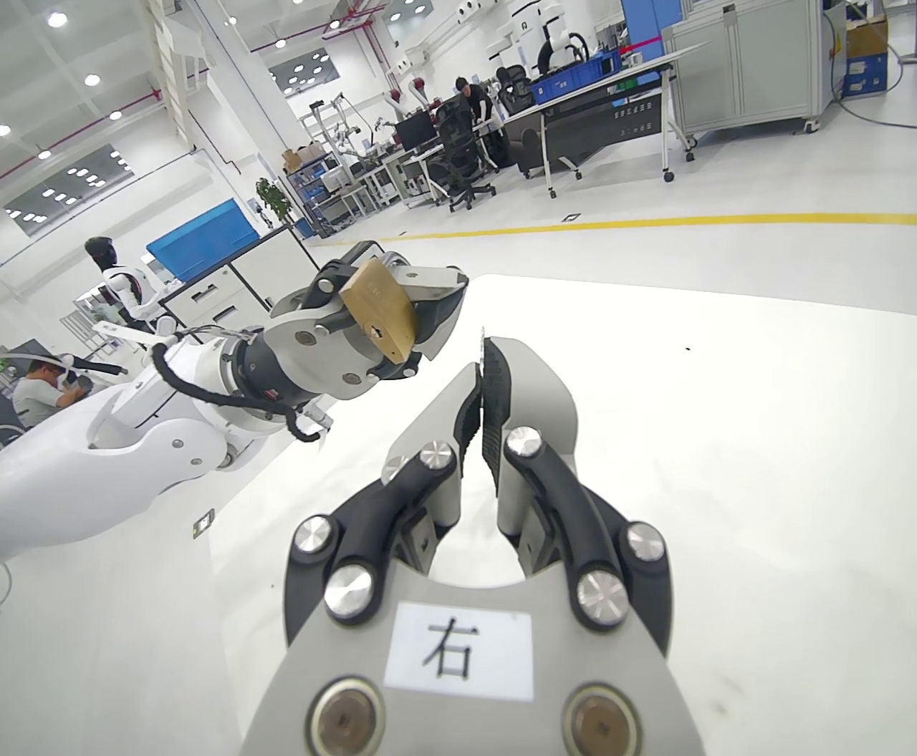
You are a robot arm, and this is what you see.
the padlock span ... 48 millimetres
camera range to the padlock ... 162 millimetres
